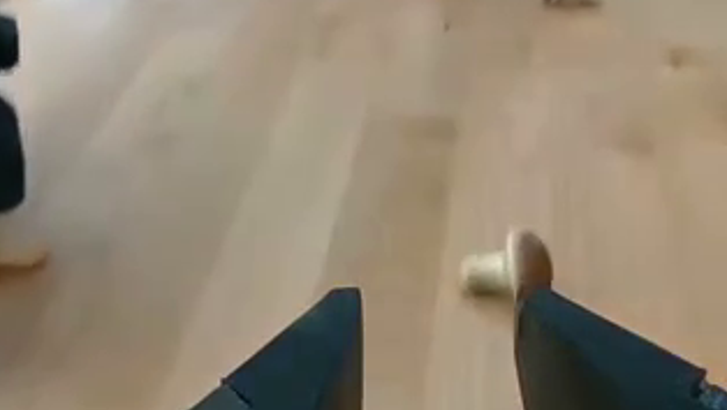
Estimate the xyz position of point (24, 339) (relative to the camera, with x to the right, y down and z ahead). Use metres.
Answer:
(-0.133, 0.053, 0.295)

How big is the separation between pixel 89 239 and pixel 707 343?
0.258 m

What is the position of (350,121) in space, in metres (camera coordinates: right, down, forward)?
(-0.006, -0.043, 0.387)

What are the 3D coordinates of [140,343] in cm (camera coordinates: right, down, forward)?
(-8.6, 5.4, 29.0)

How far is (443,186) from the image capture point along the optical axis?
34.5 centimetres

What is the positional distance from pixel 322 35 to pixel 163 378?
0.249 meters

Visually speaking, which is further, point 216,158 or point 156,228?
point 216,158

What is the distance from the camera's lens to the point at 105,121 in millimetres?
403

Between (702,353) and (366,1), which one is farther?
(366,1)

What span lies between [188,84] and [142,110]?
3.1 cm

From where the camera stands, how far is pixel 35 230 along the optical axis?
1.123ft

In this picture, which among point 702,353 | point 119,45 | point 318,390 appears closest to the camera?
point 318,390

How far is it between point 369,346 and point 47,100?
254 millimetres

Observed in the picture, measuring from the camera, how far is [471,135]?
1.221 feet

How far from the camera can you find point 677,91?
0.389 meters

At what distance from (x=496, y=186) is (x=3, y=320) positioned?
8.54 inches

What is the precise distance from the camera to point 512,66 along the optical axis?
41.7 cm

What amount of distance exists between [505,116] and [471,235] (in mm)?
88

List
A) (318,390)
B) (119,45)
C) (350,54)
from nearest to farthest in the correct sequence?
(318,390) < (350,54) < (119,45)

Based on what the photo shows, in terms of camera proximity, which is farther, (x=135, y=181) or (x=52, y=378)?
(x=135, y=181)

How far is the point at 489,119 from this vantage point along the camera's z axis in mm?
381

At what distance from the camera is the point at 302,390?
0.241 ft

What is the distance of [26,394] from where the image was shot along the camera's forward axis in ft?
0.902
